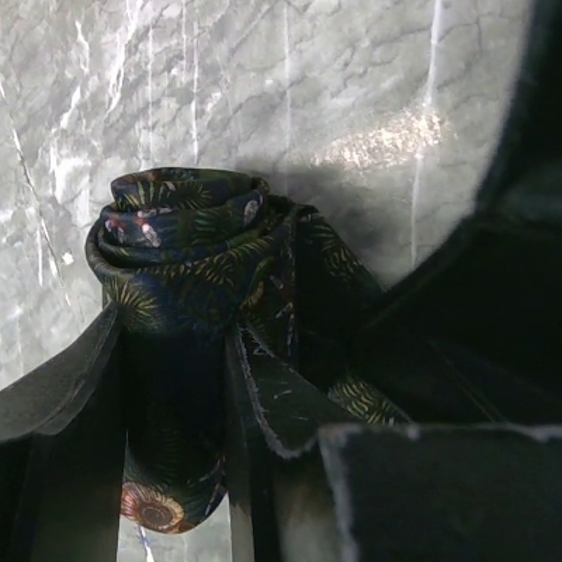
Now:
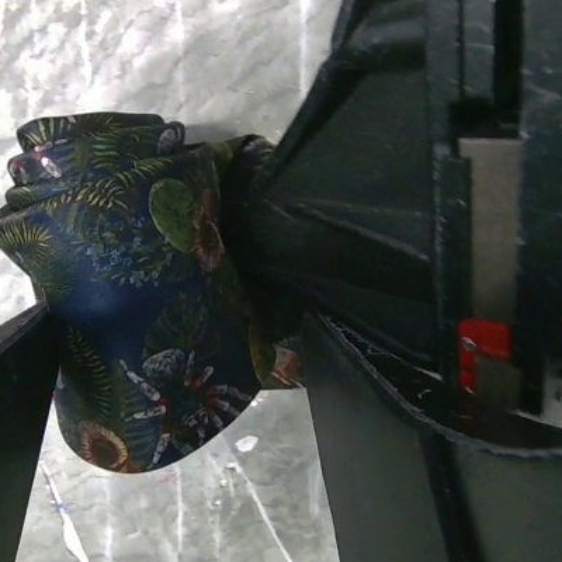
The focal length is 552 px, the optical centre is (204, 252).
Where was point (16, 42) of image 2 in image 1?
[132, 112]
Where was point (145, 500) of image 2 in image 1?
[218, 559]
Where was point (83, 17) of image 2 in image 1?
[194, 95]
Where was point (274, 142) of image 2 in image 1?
[376, 254]
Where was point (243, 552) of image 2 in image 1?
out of view
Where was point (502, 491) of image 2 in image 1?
on the gripper
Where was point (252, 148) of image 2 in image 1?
moved
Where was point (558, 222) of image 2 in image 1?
out of view
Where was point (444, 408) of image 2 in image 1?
on the gripper
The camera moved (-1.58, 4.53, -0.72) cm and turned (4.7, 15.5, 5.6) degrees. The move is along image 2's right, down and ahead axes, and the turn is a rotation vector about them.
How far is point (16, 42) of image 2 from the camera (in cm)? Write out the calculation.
In image 1: (132, 112)
Lens distortion: small
With the camera's turn undone = (132, 112) rotated by (-4.7, -15.5, -5.6) degrees = (-39, 166)
Shift in y = 166 − 42 = 124 px
Pixels from centre = 166 − 252 = -86 px
Depth = (focal length × move down − pixels from centre × move ahead) / shift = (552 × 4.53 − (-86) × (-0.72)) / 124 = (2500.56 − 61.92) / 124 = 2438.64 / 124 = 19.7 cm
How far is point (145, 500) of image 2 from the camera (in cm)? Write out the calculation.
In image 1: (218, 559)
Lens distortion: small
With the camera's turn undone = (218, 559) rotated by (-4.7, -15.5, -5.6) degrees = (98, 634)
Shift in y = 634 − 500 = 134 px
Pixels from centre = 634 − 252 = 382 px
Depth = (focal length × move down − pixels from centre × move ahead) / shift = (552 × 4.53 − 382 × (-0.72)) / 134 = (2500.56 − (-275.04)) / 134 = 2775.6 / 134 = 20.7 cm
